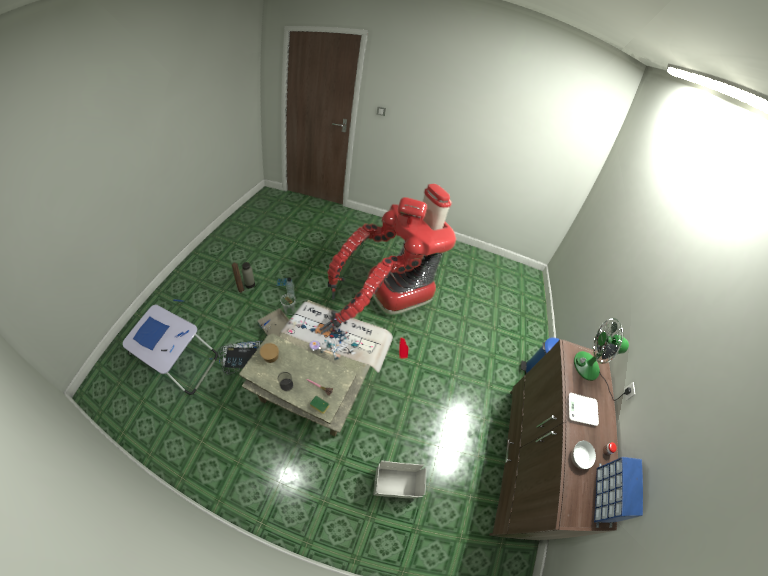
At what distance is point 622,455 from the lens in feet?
4.00

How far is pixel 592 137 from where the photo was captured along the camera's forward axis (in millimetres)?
2261

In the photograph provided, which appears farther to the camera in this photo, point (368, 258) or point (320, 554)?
point (368, 258)

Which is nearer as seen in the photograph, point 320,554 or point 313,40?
point 320,554

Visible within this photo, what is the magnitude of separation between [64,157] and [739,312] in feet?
12.16

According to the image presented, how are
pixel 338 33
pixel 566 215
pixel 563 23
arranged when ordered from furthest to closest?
1. pixel 566 215
2. pixel 338 33
3. pixel 563 23

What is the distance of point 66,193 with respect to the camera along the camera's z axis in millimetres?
1243

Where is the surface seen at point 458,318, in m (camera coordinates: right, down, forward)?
(0.667, 0.273, 2.760)

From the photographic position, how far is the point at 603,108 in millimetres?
2034

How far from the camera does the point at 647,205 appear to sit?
1.62 metres

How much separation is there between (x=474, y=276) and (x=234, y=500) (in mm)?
2895

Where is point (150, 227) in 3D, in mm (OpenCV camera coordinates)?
(-2019, -523, 2171)

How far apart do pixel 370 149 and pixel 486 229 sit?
1537 mm

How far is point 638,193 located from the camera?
175.2 centimetres

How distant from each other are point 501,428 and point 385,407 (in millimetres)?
893

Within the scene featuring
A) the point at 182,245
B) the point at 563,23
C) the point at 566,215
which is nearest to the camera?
the point at 563,23

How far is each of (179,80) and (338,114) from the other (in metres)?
1.64

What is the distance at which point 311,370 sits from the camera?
182.7 centimetres

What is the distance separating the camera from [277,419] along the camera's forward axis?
1914 mm

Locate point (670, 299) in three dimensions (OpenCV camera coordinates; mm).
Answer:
(1608, 65, 1252)

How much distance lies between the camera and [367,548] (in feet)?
4.67

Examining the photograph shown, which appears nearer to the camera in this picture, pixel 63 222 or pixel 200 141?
pixel 63 222

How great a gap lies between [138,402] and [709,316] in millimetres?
3534
